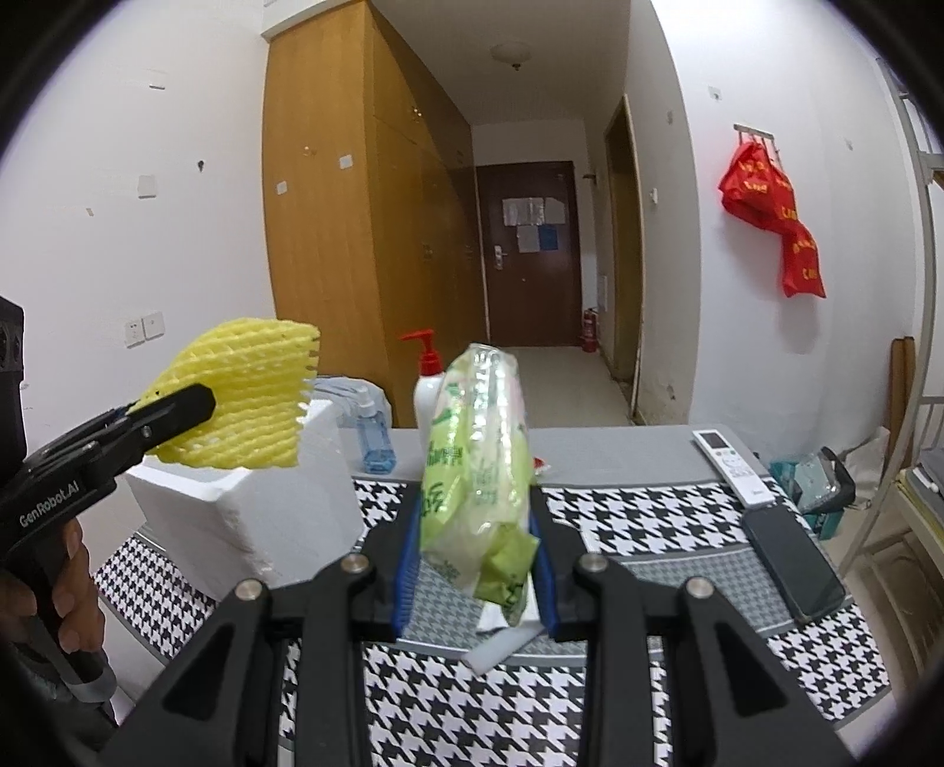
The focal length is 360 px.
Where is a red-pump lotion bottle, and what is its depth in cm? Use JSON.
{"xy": [426, 389], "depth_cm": 42.0}
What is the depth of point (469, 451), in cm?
10.8
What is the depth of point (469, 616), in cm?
27.8
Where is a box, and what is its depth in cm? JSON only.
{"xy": [248, 519], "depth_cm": 21.4}
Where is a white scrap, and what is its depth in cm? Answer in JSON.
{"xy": [501, 643], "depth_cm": 24.0}
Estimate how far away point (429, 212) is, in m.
2.020
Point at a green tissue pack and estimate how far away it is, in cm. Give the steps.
Location: (478, 466)
Edge pixels: (423, 480), (530, 486)
Span in pixels = √((530 − 423)² + (486 − 480)²) = 107 px
Physical span ≈ 3.3 cm
Depth = focal length × physical span ÷ span in pixels = 360 × 3.3 ÷ 107 = 11.1 cm
